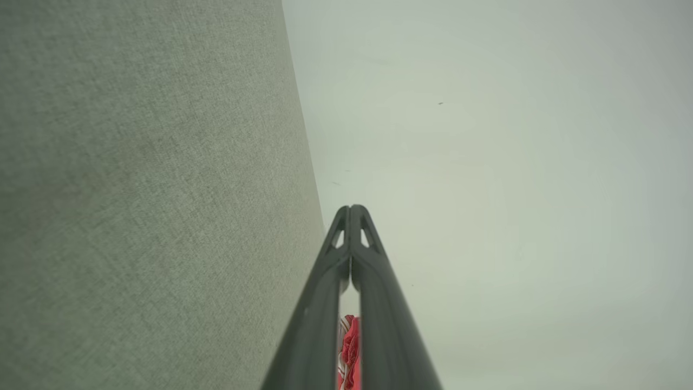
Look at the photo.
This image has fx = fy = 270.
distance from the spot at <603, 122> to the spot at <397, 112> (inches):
14.7
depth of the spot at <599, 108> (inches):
17.6
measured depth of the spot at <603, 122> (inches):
18.0
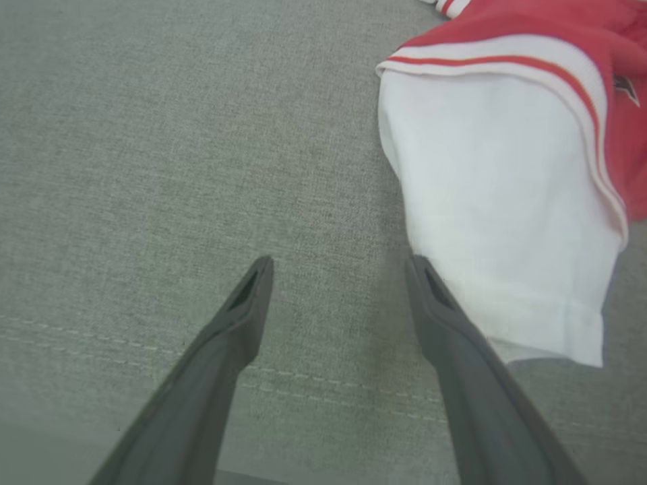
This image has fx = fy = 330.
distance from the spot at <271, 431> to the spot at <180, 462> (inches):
2.8
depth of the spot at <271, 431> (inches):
4.6
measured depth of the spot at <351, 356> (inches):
5.0
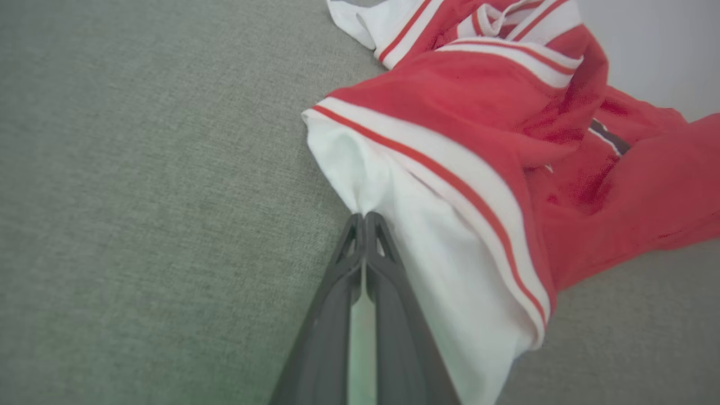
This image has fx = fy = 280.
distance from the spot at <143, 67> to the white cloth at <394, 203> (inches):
5.8
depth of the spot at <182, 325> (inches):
3.9
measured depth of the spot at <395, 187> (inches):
4.3
